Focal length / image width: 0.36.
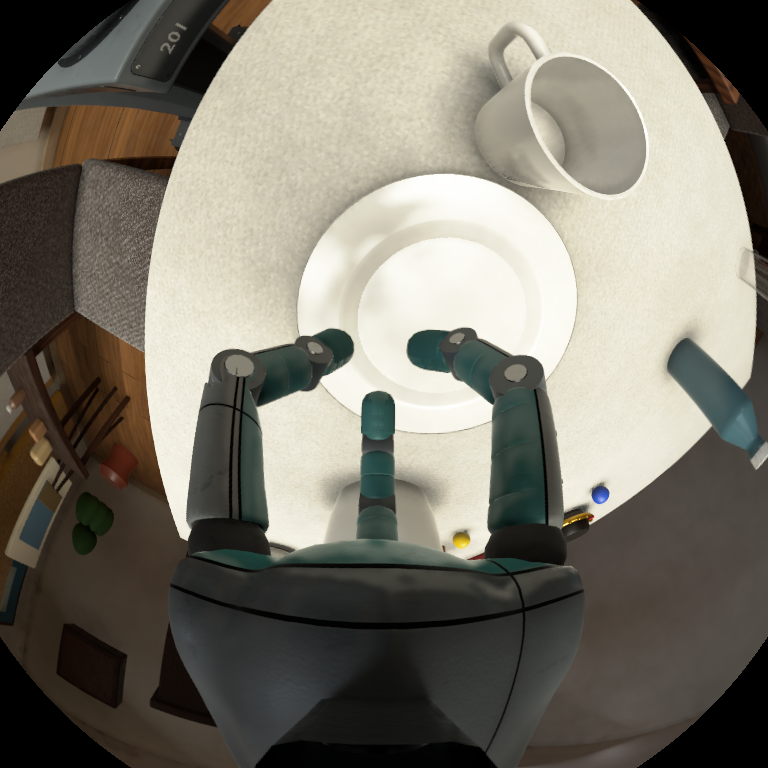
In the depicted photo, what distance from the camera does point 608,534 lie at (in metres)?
2.141

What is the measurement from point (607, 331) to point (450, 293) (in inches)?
7.92

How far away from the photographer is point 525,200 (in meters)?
0.157

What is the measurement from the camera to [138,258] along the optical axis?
407mm

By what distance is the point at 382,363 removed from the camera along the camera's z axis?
0.267 meters

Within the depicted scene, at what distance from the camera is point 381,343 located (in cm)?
25.3

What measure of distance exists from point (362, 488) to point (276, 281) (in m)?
0.186

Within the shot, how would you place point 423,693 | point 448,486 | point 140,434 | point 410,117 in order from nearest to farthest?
point 423,693 → point 410,117 → point 448,486 → point 140,434

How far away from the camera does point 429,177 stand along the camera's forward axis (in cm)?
15.3

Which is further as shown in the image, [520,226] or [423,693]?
[520,226]

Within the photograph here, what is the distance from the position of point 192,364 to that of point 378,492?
276 mm

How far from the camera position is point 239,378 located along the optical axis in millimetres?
71

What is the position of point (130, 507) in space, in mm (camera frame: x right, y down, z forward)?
(-2857, 1392, 1962)

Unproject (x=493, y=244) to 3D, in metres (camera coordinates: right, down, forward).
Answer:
(0.087, -0.111, 0.189)

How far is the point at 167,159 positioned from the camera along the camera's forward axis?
485mm

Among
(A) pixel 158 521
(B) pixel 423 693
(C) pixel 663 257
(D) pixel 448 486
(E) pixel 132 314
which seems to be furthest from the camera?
(A) pixel 158 521

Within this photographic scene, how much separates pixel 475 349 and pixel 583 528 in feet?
2.362

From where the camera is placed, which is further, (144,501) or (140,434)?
(144,501)

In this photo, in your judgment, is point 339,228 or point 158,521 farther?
point 158,521

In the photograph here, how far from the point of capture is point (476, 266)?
0.675ft

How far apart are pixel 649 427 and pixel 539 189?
49.5 cm

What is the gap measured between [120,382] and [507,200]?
2173 millimetres

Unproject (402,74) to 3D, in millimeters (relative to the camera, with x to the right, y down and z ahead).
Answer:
(13, -226, 110)
